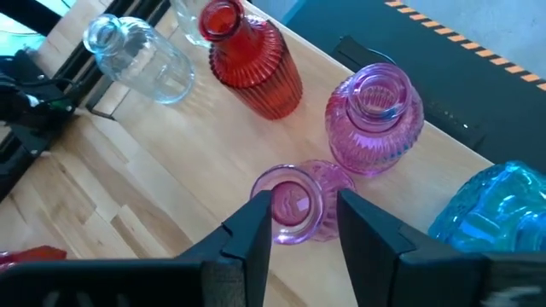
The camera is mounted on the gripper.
Input: Before approaching the ribbed pink vase at pixel x=374, y=107, how far must I move horizontally and vertically to be lined up? Answer in a sentence.
Output: Correction is 4.2 centimeters right and 2.6 centimeters up.
Input: What's the distance to the ribbed red vase at pixel x=252, y=66 from the camera position? Tell me briefly.
Output: Looks like 19.0 centimeters.
Input: How far is it, along the gripper's heading, from the fingertips to the ribbed pink vase at pixel x=374, y=107? Tell me briefly.
Output: Estimated 5.5 centimeters.
Input: Is the arm lined up on the ribbed red vase at pixel x=252, y=66, give or take 3 centimeters? Answer yes or no.
Output: No.
